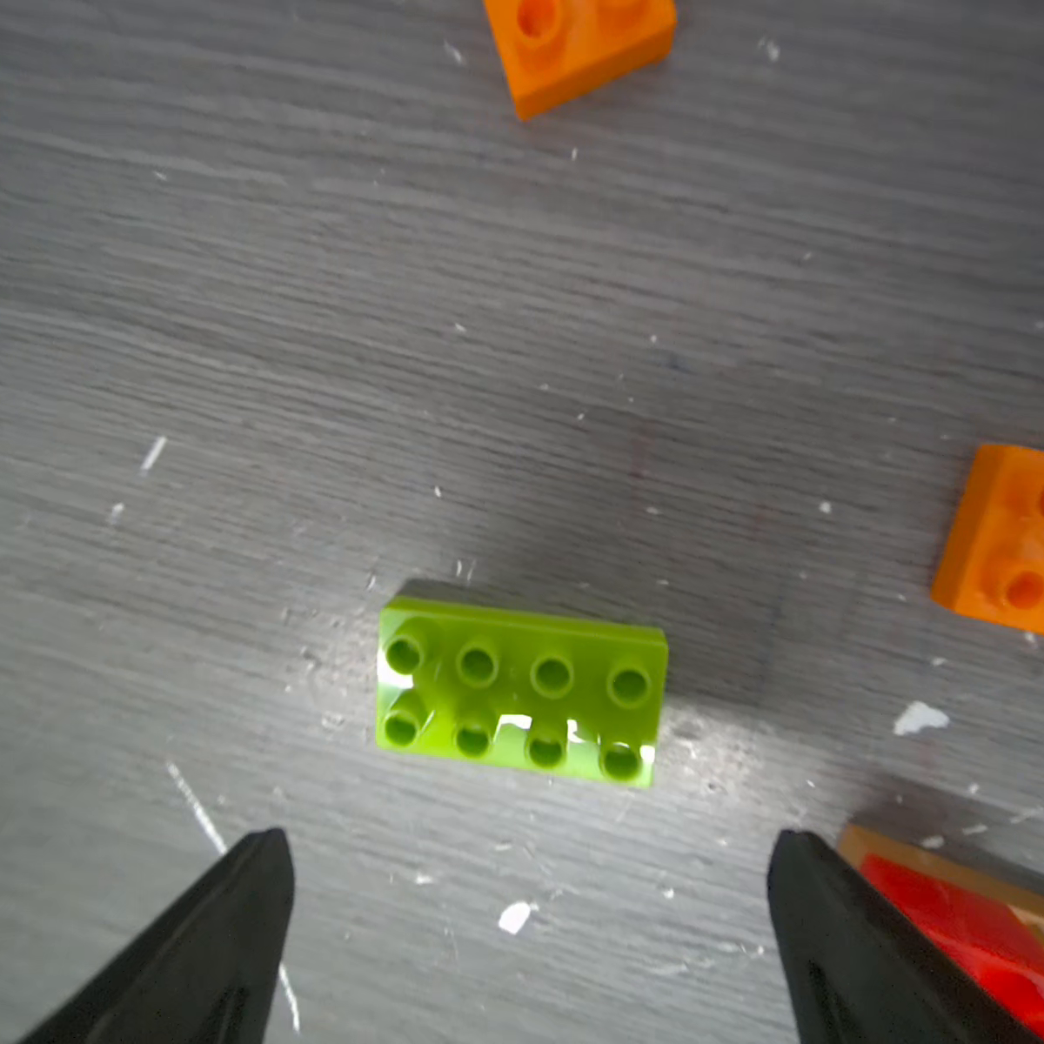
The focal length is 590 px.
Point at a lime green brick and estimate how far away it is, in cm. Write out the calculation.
Pixel: (522, 690)
Endpoints: (378, 674), (661, 709)
Apparent size = sqrt((661 - 378)^2 + (709 - 674)^2) = 285 px
Actual size: about 5.9 cm
Depth = focal length * actual size / apparent size = 590 * 5.9 / 285 = 12.2 cm
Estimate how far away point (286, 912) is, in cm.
10.0
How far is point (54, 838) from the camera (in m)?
0.16
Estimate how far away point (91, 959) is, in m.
0.17
